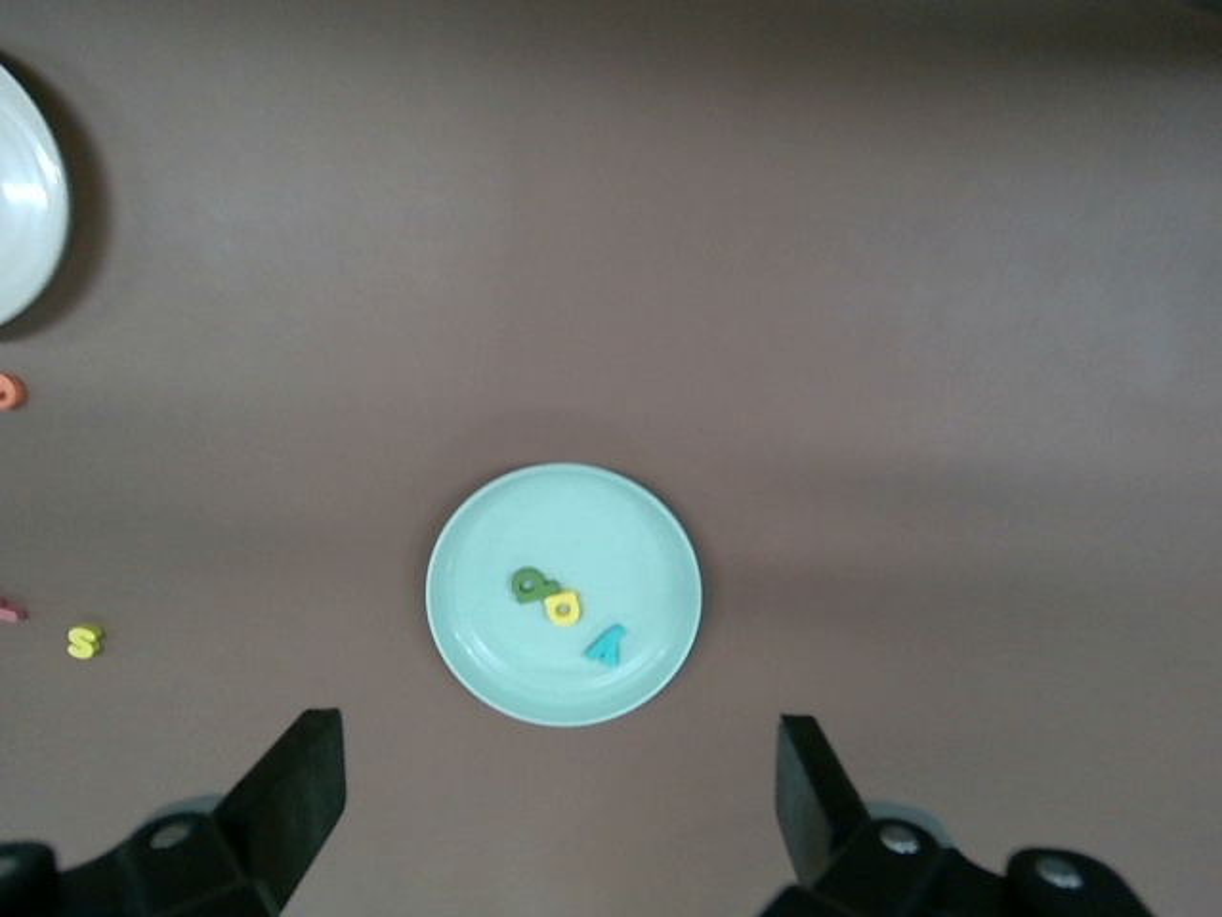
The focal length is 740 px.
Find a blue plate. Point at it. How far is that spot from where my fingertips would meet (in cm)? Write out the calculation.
Where the fingertips would meet: pixel (567, 730), depth: about 16.4 cm
Blue plate: pixel (575, 524), depth: about 54.5 cm
Ahead = object depth - fingertip depth = 54.5 - 16.4 = 38.1 cm
Right of the fingertips: about -1.9 cm
Down from the fingertips: about -1.4 cm
Distance = sqrt(ahead^2 + right^2 + down^2) = sqrt(38.1^2 + (-1.9)^2 + (-1.4)^2) = 38.2 cm
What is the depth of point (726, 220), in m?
0.51
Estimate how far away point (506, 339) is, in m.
0.52
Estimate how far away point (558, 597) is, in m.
0.55
